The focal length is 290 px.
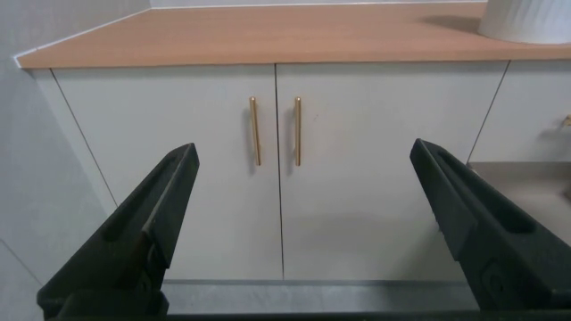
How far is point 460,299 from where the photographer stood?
0.881 meters

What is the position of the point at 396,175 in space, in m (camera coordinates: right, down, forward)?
(0.234, 0.025, 0.606)

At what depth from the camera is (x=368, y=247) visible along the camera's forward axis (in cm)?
74.9

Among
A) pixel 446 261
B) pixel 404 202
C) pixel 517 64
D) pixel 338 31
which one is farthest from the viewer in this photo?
pixel 446 261

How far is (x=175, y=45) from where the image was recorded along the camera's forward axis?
508mm

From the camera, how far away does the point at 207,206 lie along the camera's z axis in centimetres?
66.7

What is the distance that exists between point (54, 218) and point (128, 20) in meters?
0.484

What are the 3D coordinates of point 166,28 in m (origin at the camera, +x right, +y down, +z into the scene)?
(-0.255, -0.292, 0.632)

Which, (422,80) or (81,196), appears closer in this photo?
(422,80)

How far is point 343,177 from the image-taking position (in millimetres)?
612

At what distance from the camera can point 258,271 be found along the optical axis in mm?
821

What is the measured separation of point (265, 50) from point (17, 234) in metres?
0.506

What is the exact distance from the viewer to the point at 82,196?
613 millimetres

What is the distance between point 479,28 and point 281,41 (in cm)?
36.1

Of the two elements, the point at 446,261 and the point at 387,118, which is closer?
the point at 387,118

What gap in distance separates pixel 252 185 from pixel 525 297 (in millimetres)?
575

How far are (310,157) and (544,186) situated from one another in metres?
0.600

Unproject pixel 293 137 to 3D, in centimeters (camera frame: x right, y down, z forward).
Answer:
(1.7, -4.8, 55.5)

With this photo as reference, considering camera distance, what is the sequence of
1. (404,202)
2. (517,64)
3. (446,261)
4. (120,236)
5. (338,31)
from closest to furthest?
(120,236) → (517,64) → (338,31) → (404,202) → (446,261)

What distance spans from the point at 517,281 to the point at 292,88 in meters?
0.454

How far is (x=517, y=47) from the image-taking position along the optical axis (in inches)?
17.56

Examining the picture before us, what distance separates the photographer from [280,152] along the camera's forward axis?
574mm

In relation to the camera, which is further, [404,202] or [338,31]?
[404,202]
